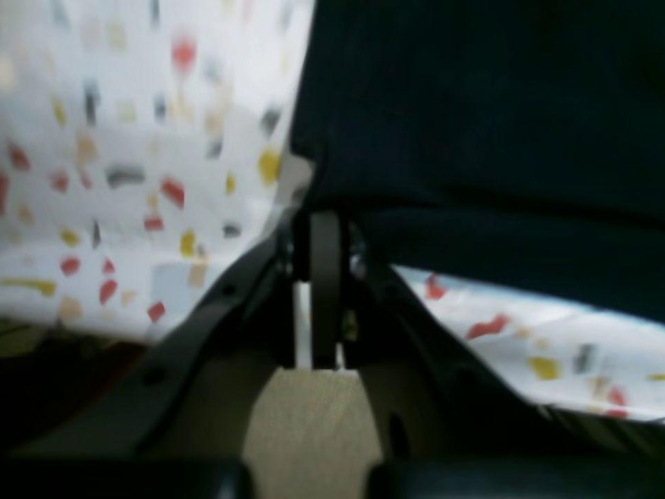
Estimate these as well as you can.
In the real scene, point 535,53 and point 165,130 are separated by 0.160 m, point to point.
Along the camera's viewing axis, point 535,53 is 0.149 m out.
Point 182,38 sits 0.165 m from the camera.
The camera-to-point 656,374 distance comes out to 0.180 m.
